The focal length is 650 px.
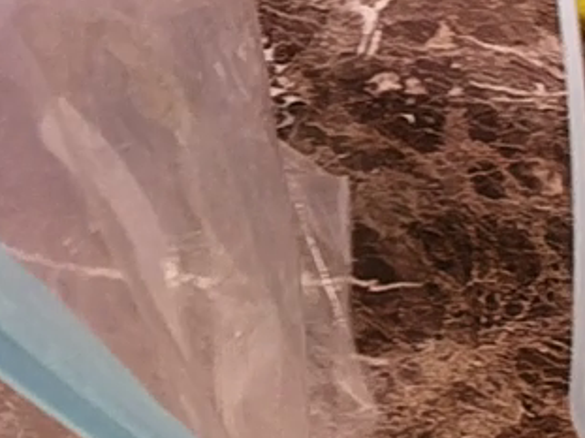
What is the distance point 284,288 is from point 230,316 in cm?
2.8

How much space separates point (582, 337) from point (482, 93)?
0.149 metres

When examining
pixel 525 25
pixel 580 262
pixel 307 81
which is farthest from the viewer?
pixel 307 81

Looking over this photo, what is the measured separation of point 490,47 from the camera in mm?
289

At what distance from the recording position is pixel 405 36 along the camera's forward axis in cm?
30.6

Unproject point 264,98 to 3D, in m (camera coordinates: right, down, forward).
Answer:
(-0.014, -0.060, 0.319)

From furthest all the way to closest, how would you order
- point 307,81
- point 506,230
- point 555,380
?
1. point 307,81
2. point 506,230
3. point 555,380

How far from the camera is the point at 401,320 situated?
26.9 centimetres

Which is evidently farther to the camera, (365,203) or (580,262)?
(365,203)

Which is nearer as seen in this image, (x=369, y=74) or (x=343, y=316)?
(x=343, y=316)

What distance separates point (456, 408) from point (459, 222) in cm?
7.9

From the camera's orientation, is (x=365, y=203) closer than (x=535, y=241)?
No

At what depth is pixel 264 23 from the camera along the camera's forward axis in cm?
33.5

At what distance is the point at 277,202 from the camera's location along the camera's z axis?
299 mm

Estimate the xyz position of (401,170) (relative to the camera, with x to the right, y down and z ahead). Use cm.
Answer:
(4.9, -2.2, 28.7)

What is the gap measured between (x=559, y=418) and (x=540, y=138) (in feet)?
0.395

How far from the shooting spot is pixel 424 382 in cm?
25.9

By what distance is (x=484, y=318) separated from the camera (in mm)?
257

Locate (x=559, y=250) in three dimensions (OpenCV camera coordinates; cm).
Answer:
(11.2, 1.3, 25.4)

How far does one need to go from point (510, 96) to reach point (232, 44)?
142 mm

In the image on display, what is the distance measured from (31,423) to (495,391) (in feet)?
0.775

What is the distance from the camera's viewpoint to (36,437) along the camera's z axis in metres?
0.312

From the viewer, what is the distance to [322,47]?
1.047 feet
